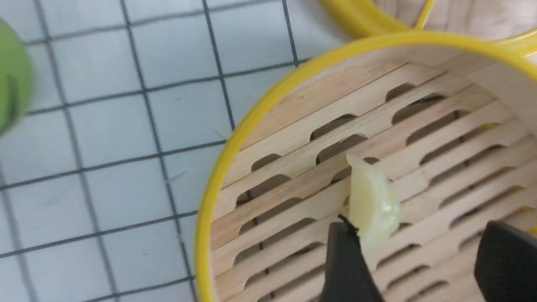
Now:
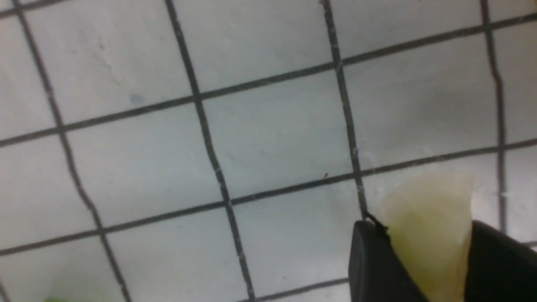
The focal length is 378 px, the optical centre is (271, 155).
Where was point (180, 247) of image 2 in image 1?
out of view
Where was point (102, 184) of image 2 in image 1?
out of view
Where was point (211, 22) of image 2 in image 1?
out of view
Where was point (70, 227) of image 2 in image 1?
out of view
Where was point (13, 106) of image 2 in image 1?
out of view
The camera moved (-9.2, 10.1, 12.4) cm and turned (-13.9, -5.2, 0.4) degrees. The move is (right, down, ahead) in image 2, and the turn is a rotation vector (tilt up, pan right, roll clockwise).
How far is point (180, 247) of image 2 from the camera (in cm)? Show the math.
Same point in image 1: out of view, so can't triangulate
Depth ≈ 14.3 cm
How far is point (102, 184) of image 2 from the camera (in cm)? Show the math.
Same point in image 1: out of view, so can't triangulate
Depth ≈ 13.7 cm
